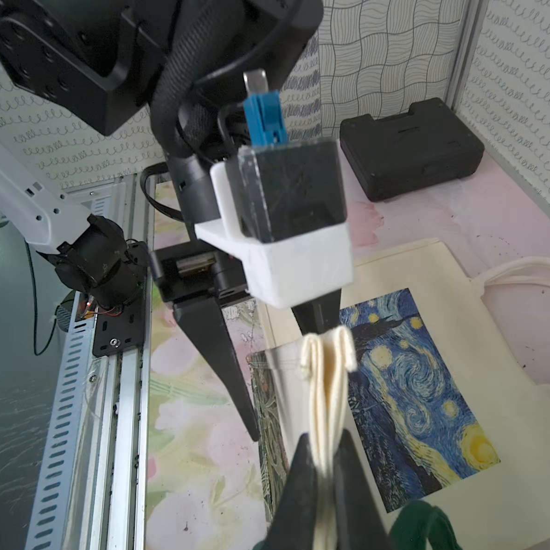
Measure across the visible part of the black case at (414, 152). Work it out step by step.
Physical size: about 16.0 cm
Opposite edges: (403, 113), (424, 187)
Size in pixels = sqrt((424 - 403)^2 + (187 - 113)^2) = 77 px
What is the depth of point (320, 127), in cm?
74.2
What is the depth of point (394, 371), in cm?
41.9
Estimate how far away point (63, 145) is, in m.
0.619
